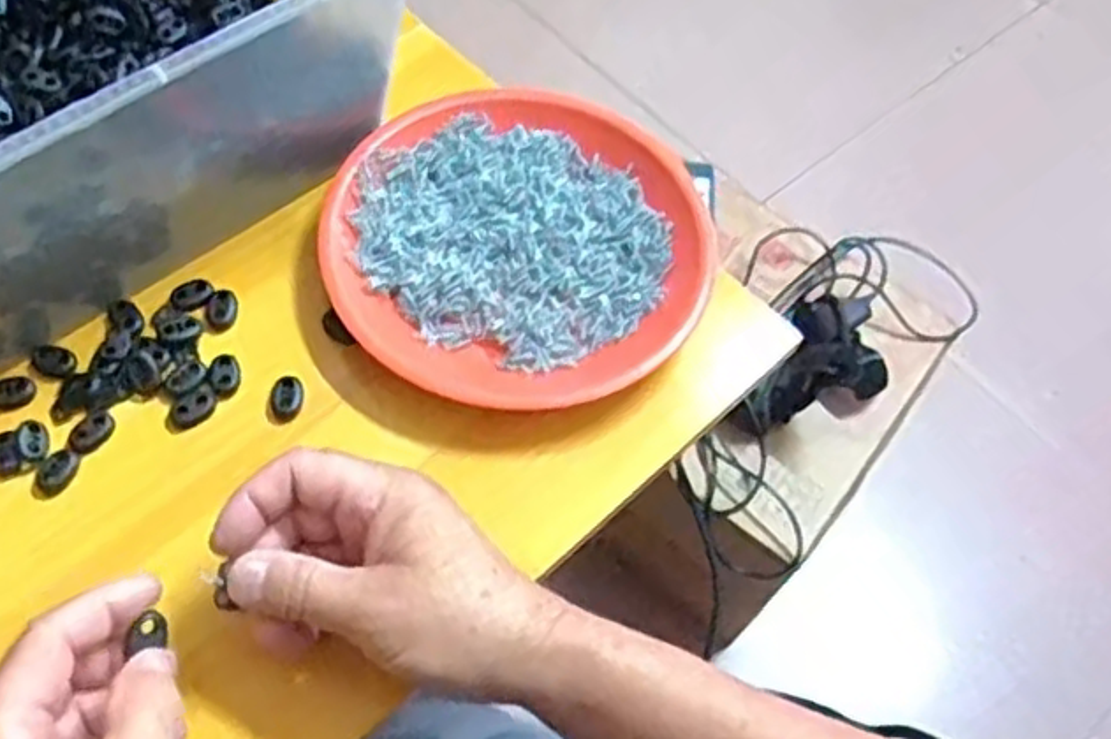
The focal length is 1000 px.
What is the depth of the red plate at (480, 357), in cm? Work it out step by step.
Edge pixels: (317, 248), (717, 248)
Actual span: about 20.6 cm
Span in pixels = 717 - 317 = 400 px
Distance from the camera = focal length * actual span / span in pixels = 1000 * 20.6 / 400 = 51.5 cm
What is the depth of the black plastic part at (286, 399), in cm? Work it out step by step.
Edge pixels: (286, 375), (286, 423)
Actual span: about 2.3 cm
Span in pixels = 423 - 375 = 48 px
Distance from the camera = focal length * actual span / span in pixels = 1000 * 2.3 / 48 = 47.9 cm
